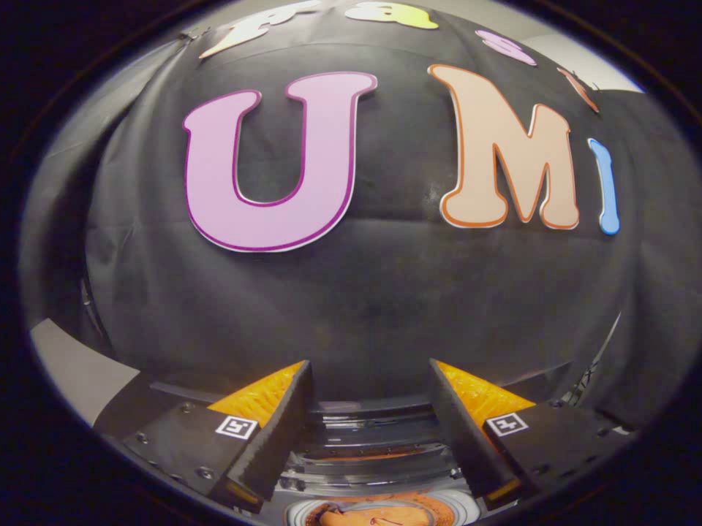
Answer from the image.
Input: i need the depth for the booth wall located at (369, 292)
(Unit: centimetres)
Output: Roughly 31.8 cm.
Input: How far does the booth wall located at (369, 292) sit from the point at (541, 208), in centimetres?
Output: 30.8 cm
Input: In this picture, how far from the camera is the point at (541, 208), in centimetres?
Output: About 27.7 cm.
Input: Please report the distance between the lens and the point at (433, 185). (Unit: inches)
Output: The depth is 10.6 in.
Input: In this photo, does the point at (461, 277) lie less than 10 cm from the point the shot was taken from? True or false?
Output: False.
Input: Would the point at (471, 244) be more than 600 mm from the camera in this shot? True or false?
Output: False.
